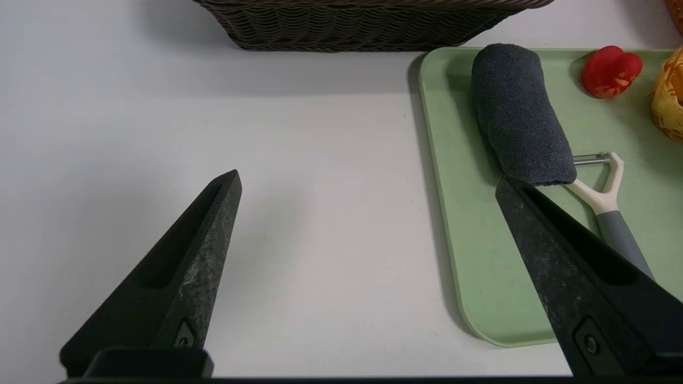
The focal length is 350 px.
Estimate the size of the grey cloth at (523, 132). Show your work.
Physical span ≈ 12.9 cm
Edges: (493, 44), (541, 185)
Apparent span = sqrt((541 - 493)^2 + (185 - 44)^2) = 149 px
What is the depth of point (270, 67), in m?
0.320
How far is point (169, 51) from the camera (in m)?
0.314
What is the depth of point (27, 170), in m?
0.266
